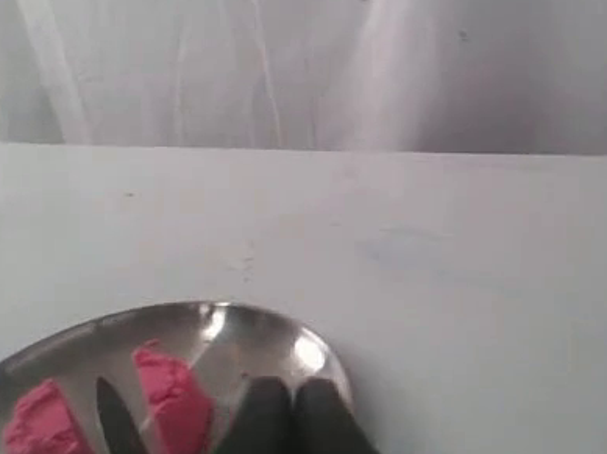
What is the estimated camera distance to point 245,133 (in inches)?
37.44

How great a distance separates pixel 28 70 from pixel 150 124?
204 millimetres

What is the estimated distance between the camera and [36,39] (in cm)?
103.4

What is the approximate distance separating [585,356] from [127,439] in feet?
0.902

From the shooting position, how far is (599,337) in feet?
1.592

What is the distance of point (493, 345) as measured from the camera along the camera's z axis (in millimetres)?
493

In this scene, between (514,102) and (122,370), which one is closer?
(122,370)

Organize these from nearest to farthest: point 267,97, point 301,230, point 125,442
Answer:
point 125,442 < point 301,230 < point 267,97

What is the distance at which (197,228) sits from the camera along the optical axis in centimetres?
73.7

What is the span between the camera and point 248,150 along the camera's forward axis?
0.928 m

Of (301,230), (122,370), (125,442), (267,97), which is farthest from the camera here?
(267,97)

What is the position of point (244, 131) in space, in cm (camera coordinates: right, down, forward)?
(-7.4, -11.8, 95.1)

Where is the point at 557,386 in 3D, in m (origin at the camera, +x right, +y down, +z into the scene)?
(0.145, 0.091, 0.448)

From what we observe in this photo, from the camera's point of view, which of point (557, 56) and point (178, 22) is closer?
point (557, 56)

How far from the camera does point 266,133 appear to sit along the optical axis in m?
0.937

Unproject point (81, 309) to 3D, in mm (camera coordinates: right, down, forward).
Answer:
(-181, 67, 622)

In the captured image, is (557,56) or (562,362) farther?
(557,56)

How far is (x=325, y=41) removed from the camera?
2.785ft

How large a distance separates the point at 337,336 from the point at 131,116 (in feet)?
1.959

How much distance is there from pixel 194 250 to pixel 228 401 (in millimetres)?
239

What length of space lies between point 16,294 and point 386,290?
1.071ft

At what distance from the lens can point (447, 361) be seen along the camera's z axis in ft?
1.589

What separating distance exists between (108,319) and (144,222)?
0.748 ft
